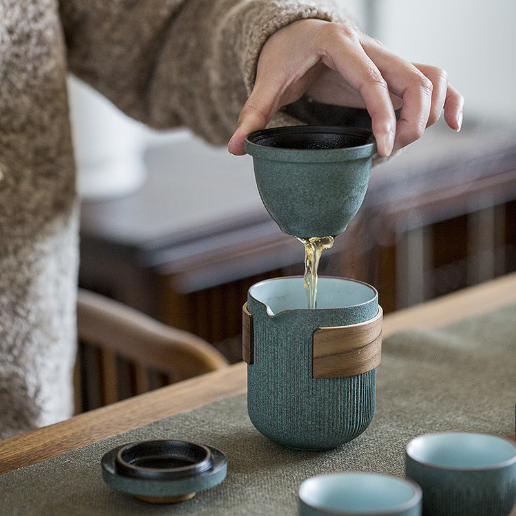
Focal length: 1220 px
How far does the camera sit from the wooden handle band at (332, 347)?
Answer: 75.6 cm
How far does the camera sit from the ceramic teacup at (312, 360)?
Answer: 75.8 cm
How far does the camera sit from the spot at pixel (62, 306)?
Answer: 101.5 cm
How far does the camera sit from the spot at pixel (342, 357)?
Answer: 75.9 cm
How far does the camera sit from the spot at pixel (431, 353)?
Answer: 96.9 cm
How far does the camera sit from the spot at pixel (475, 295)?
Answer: 111.9 cm
